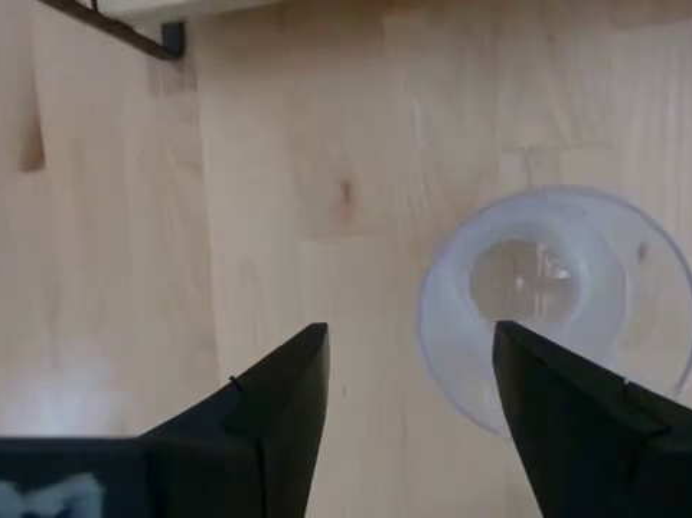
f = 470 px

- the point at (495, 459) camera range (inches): 8.2
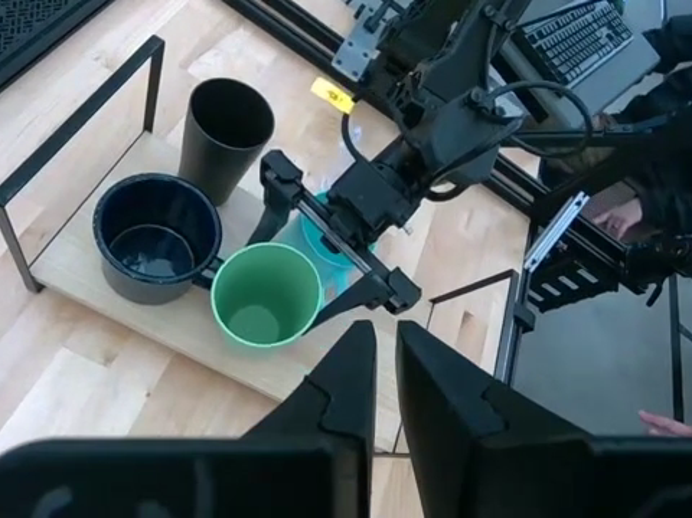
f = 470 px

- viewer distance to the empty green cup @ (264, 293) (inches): 17.9
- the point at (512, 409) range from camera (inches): 2.5
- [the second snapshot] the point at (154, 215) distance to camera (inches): 17.9
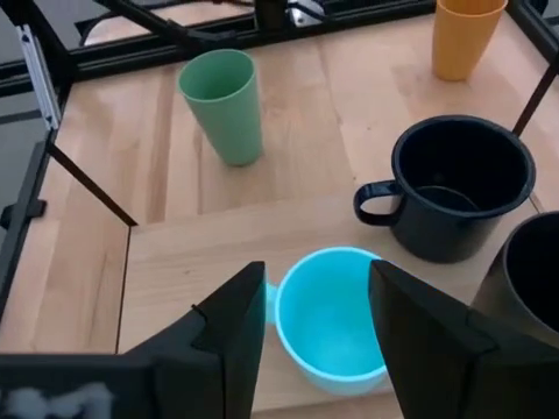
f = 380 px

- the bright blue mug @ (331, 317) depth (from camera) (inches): 12.0
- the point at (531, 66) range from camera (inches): 20.2
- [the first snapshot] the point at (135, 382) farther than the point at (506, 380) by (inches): 6.2
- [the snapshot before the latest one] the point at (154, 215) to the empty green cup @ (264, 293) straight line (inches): 5.2
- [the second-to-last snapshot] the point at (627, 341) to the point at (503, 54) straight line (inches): 76.5
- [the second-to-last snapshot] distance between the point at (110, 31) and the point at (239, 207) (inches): 11.9
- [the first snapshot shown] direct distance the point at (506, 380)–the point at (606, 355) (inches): 4.8
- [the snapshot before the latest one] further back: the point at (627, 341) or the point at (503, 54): point at (627, 341)
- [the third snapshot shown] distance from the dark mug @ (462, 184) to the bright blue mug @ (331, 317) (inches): 7.1
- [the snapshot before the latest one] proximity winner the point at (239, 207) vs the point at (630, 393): point at (239, 207)
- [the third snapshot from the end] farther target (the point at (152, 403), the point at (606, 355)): point at (152, 403)
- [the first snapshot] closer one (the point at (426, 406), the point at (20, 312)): point at (426, 406)
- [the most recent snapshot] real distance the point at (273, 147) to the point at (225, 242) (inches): 6.8
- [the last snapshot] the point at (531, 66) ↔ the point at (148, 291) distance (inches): 22.4
